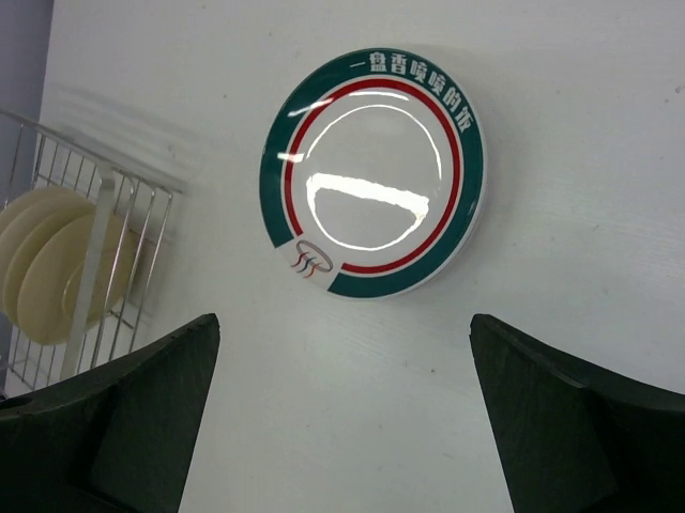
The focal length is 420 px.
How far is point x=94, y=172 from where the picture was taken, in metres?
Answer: 0.556 metres
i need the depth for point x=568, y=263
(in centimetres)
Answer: 30.0 centimetres
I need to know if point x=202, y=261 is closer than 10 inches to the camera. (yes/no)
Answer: no
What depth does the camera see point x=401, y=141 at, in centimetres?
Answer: 33.9 centimetres
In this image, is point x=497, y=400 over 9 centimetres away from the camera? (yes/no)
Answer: yes
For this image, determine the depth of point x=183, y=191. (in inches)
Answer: 19.0 inches
